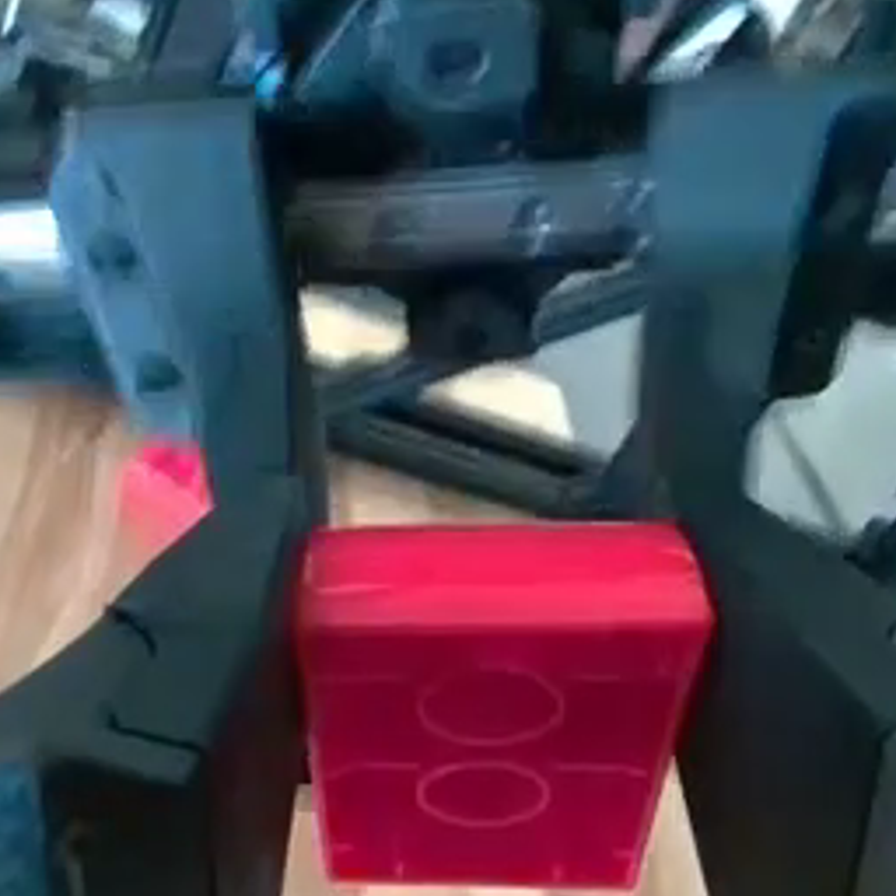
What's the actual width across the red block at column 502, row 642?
The red block at column 502, row 642 is roughly 2.9 centimeters across.
